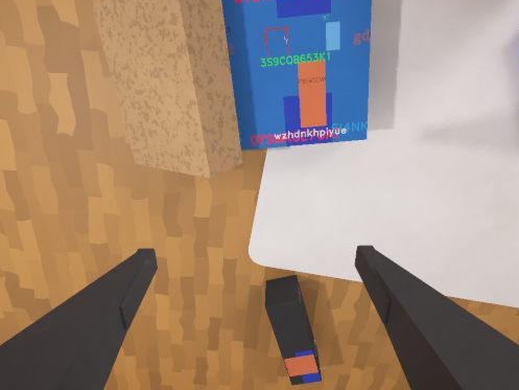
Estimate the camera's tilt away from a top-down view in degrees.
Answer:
25 deg
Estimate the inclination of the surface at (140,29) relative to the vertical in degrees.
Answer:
56 deg
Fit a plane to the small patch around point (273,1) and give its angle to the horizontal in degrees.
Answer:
0 deg
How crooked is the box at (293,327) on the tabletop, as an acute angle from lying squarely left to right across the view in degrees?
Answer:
75 deg
